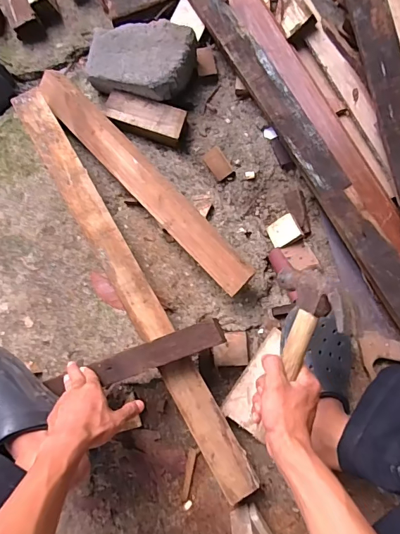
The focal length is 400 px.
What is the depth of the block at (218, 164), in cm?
79.3
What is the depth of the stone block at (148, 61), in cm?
76.8
